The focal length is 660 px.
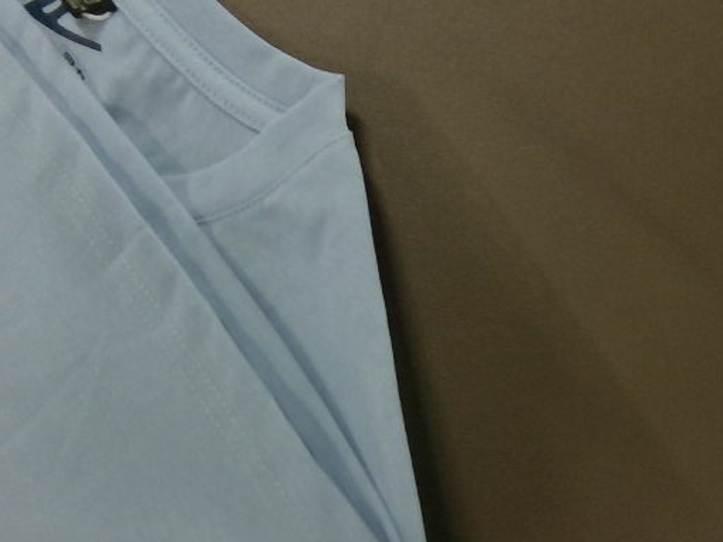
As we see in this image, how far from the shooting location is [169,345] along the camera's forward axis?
0.671 feet

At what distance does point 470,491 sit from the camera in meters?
0.187

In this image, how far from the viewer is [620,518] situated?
0.179 meters

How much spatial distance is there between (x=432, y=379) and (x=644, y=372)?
0.058 m

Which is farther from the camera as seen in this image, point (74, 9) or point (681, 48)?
point (74, 9)

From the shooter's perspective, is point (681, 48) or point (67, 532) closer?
point (681, 48)

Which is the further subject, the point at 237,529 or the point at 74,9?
the point at 74,9

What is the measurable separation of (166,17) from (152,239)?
7.4cm

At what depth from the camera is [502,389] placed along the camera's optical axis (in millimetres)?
187

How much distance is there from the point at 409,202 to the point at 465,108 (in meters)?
0.032

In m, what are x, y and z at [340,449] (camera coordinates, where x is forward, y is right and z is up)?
(0.186, -0.006, -0.050)

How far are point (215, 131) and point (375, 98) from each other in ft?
0.173

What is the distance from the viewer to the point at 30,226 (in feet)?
0.727

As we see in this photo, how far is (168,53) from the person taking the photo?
0.213m

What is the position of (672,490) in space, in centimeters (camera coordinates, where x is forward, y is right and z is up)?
(17.7, 8.3, -5.9)

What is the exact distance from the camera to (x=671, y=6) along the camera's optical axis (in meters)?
0.184

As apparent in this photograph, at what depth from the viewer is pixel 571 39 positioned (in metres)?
0.189

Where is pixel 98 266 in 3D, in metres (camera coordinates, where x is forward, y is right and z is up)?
(0.214, -0.085, 0.002)

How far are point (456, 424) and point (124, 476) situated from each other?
0.104 metres

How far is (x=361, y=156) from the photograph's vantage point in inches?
7.83

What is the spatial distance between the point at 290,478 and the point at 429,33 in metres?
0.138
